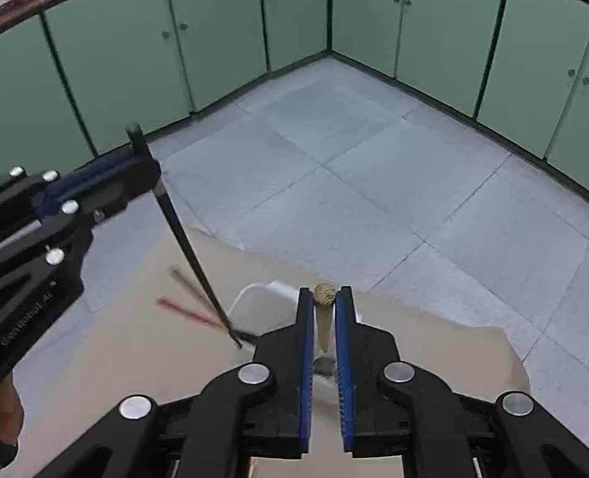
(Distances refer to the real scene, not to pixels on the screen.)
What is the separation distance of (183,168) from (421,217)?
3.087ft

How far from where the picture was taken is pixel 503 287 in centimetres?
107.9

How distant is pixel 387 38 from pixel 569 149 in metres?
0.986

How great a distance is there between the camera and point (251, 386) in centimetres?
7.6

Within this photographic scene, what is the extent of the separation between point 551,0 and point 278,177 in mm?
1216

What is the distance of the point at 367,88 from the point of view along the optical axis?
179.6 cm

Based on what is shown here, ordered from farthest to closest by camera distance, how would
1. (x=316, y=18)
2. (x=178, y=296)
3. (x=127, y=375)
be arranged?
1. (x=316, y=18)
2. (x=178, y=296)
3. (x=127, y=375)

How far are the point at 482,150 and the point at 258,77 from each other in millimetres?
1124

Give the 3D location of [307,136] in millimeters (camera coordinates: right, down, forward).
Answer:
(54, -430, 1575)

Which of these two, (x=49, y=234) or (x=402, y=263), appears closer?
(x=49, y=234)

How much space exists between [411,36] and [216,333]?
61.76 inches

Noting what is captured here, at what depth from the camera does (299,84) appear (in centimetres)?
184.9

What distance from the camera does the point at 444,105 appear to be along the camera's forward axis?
1.638m

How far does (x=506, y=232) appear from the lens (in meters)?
1.207

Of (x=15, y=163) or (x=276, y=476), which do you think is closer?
(x=276, y=476)

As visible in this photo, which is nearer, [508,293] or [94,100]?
[508,293]

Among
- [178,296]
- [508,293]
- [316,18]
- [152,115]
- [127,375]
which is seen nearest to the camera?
[127,375]

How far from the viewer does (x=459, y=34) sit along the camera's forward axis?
4.277 feet

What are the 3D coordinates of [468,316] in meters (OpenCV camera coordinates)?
(0.505, 0.239, 1.037)

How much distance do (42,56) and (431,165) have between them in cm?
155.9

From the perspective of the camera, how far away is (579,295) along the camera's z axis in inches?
40.21

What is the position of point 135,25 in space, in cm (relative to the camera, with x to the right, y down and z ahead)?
(-62.2, -78.9, 120.5)

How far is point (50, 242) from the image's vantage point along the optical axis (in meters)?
0.125
